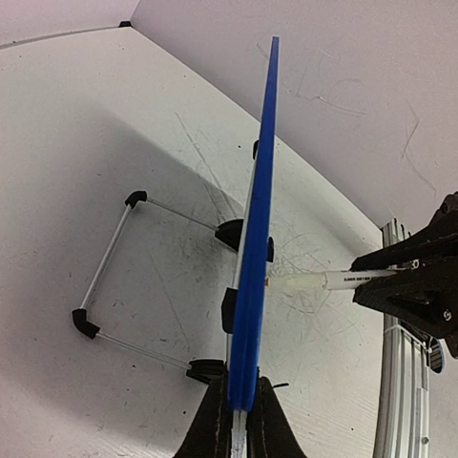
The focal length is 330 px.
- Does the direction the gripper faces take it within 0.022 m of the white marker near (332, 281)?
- No.
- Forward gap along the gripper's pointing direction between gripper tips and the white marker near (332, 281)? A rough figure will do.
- 7 cm.
